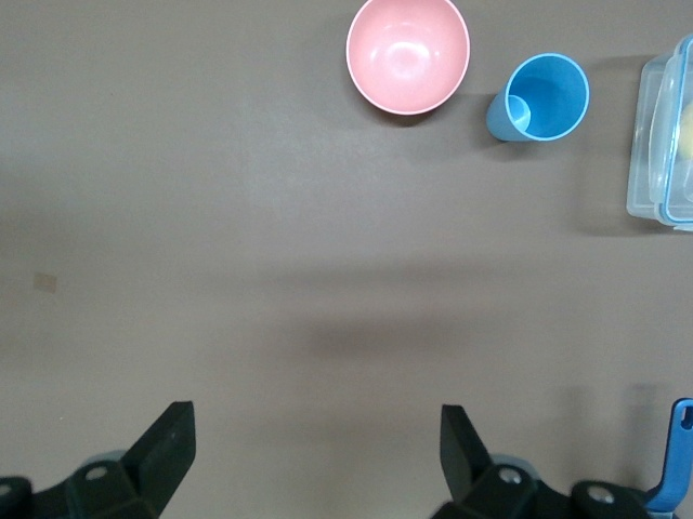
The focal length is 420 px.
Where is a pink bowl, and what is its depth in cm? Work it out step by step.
Location: (409, 54)
Endpoints: (345, 57), (469, 57)
Size in the image = 469 − 345 = 124 px
Real size ≈ 13.6 cm
Distance from the camera = focal length × real size ÷ size in the image = 420 × 13.6 ÷ 124 = 46.1 cm
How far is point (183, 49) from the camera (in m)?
0.508
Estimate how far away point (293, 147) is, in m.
0.523
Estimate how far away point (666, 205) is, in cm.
45.4
